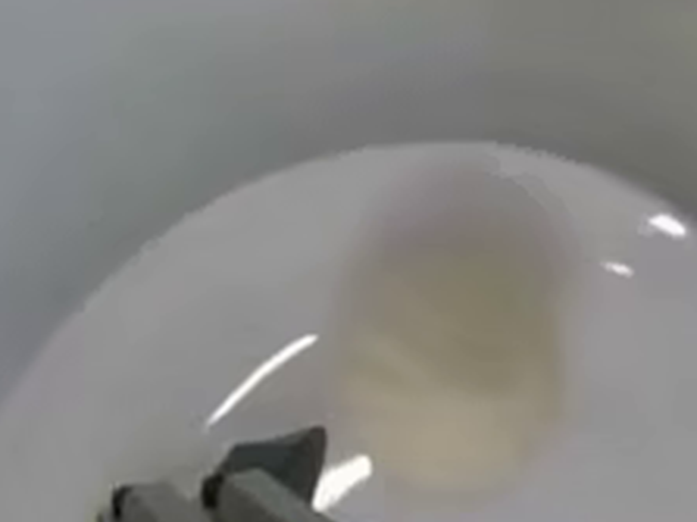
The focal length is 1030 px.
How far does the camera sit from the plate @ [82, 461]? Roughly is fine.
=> 33 centimetres.
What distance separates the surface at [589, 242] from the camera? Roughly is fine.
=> 34 centimetres.
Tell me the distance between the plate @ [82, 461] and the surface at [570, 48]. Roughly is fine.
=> 21 centimetres.
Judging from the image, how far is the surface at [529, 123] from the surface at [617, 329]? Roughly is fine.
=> 8 centimetres.
